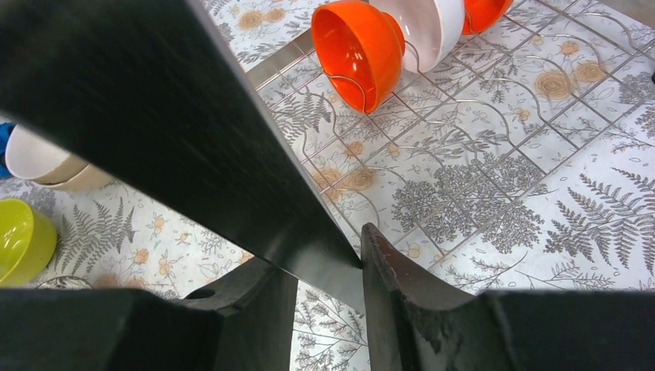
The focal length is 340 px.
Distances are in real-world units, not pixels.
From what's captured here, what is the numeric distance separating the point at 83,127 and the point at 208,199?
0.025m

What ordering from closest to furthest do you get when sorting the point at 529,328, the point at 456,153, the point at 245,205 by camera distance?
the point at 529,328 < the point at 245,205 < the point at 456,153

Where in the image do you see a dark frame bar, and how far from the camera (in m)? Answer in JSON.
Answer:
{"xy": [194, 116], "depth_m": 0.050}

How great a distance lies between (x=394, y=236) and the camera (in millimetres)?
344

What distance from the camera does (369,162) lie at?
0.381 meters

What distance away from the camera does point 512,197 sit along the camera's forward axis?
33.4 centimetres

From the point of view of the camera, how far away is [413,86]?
1.336 ft

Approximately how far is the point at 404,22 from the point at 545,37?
192mm

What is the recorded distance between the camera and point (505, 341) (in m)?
0.031

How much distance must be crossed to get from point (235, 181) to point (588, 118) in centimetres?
41.1

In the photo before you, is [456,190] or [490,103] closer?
[456,190]

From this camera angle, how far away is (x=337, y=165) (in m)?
0.389

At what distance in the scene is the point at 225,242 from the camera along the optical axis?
38.3 centimetres

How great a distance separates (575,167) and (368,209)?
210mm

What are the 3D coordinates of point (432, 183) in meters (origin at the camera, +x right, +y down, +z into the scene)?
(0.108, -0.006, 0.356)

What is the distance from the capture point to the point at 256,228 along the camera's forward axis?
3.12 inches

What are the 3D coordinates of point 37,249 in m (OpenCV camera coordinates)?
(-0.345, 0.070, 0.388)

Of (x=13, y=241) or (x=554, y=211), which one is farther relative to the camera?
(x=13, y=241)
